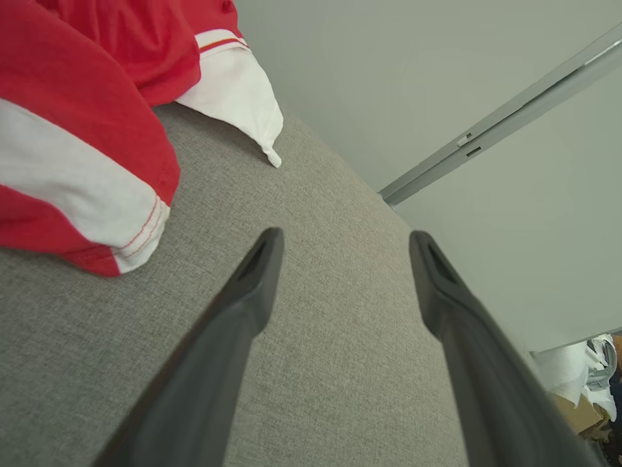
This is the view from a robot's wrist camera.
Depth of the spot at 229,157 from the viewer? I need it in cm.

25.5 cm.

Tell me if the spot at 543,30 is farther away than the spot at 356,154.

No.

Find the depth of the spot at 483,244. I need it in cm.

87.2 cm.

